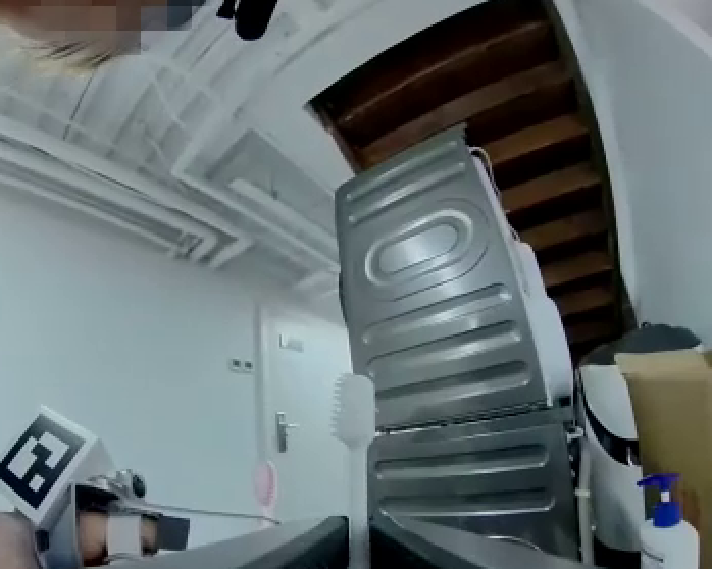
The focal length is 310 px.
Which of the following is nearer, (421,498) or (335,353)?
(421,498)

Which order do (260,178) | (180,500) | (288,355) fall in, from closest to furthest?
(180,500)
(260,178)
(288,355)

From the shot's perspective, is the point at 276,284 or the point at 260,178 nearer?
the point at 260,178

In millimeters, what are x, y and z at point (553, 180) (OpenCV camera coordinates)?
(1055, -611, 1535)

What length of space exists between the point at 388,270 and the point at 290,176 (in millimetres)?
1507

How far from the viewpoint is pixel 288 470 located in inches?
82.13

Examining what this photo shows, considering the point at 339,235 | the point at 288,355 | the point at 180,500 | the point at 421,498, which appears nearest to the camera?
the point at 421,498

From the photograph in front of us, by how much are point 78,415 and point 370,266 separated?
164.2cm

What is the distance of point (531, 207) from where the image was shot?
161.1cm

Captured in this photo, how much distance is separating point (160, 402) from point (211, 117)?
1.57 meters

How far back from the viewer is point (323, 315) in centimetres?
320.9

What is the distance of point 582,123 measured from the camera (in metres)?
1.33

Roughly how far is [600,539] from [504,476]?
32.71 inches

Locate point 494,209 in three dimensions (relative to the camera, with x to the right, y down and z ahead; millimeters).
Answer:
(351, -204, 769)

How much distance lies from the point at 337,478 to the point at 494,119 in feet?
9.60

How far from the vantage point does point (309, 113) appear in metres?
1.53

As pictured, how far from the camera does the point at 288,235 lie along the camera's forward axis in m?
2.21

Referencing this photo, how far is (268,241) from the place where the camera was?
234.1 cm

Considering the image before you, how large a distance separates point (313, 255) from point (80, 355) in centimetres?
172.0

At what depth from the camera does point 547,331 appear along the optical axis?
0.61 m

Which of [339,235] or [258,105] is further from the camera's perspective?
[258,105]

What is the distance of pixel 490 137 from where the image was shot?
1567mm

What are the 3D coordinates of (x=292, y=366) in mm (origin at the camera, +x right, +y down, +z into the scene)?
(-558, 698, 2587)
